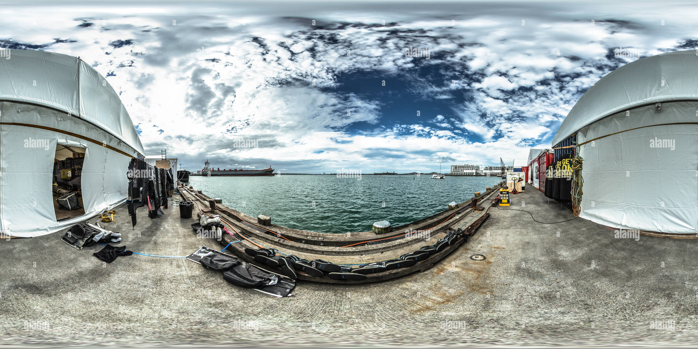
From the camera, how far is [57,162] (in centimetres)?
1423

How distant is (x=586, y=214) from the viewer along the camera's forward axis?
852 cm

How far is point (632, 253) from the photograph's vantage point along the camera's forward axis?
600 centimetres

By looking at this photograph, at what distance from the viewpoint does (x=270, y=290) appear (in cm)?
505

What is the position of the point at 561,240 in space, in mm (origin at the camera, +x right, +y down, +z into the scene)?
(6526, 2023, 7336)

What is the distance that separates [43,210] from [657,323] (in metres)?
15.1

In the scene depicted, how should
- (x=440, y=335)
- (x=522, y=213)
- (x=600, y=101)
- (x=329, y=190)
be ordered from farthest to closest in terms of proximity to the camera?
(x=329, y=190), (x=522, y=213), (x=600, y=101), (x=440, y=335)

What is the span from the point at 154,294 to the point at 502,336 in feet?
21.2

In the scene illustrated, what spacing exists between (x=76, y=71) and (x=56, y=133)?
8.76 ft

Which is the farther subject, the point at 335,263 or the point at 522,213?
the point at 522,213

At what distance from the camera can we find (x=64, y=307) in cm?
428

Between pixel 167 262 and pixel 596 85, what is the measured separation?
50.7 feet

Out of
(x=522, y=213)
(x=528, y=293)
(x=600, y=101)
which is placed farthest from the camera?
(x=522, y=213)

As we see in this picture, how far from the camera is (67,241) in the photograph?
22.1 ft

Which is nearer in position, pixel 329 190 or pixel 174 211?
pixel 174 211

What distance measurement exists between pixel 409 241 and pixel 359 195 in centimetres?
2543

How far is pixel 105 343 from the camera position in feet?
11.4

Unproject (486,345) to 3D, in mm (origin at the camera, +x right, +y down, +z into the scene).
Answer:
(2023, 2504, 3498)

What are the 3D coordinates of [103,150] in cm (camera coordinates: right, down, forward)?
(-1088, -105, 1057)

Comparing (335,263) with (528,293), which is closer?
(528,293)

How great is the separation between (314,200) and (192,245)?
21.6 metres

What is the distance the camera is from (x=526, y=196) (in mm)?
15523

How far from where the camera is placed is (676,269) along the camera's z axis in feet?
17.2
